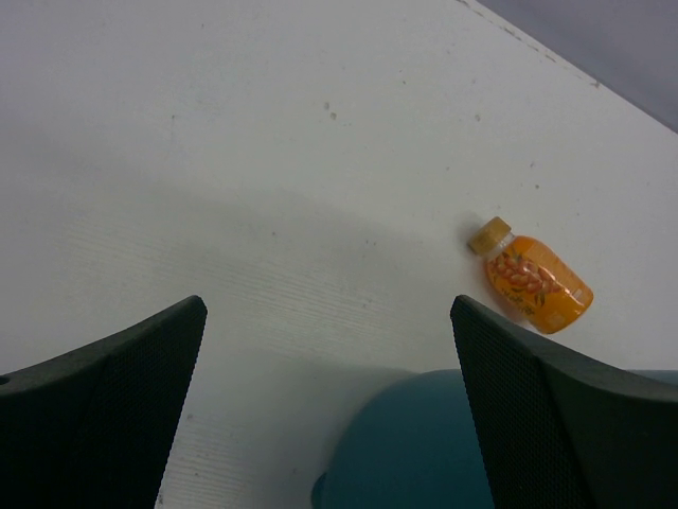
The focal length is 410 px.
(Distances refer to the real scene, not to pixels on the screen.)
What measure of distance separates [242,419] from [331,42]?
0.354m

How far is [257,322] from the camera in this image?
0.329 meters

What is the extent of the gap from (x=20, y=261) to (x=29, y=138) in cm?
8.9

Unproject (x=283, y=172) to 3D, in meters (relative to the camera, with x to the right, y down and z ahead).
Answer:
(-0.055, -0.075, 0.362)

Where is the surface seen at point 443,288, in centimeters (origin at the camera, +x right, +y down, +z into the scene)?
(9.6, 3.1, 40.6)

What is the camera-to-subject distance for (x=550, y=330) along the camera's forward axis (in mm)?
392

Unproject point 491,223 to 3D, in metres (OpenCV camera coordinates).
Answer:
(0.142, -0.034, 0.403)

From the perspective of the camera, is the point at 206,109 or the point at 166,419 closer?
the point at 166,419

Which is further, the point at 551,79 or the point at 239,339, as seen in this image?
the point at 551,79

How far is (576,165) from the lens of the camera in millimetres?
521

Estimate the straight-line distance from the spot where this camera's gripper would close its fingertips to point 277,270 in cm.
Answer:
20.2

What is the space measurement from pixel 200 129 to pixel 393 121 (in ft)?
0.621

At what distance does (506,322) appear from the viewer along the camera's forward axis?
0.370 ft

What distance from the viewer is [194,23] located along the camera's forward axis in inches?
13.94

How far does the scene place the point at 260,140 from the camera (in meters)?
0.359

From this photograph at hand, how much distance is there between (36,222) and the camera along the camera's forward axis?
0.926 feet

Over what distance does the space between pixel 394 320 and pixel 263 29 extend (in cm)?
29.5

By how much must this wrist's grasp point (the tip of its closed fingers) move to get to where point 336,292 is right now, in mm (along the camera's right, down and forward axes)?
(0, 5, 213)

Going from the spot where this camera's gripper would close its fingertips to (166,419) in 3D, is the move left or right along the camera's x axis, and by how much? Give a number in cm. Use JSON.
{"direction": "left", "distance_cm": 4.4}

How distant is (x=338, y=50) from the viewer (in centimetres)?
40.8

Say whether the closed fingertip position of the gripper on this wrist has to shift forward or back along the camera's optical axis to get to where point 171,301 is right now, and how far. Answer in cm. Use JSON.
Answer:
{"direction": "forward", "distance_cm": 15.9}

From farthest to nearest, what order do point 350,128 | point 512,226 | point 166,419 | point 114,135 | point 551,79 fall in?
point 551,79, point 512,226, point 350,128, point 114,135, point 166,419

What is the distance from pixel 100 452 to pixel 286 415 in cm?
25.1

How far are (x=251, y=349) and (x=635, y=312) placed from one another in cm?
47.9

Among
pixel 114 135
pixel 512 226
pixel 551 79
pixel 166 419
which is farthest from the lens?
pixel 551 79

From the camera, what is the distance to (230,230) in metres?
0.334

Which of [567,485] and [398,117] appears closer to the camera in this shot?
[567,485]
